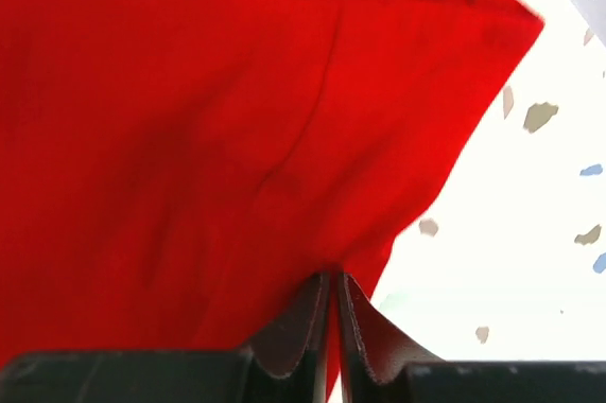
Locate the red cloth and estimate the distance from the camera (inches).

x=200, y=129, 5 inches

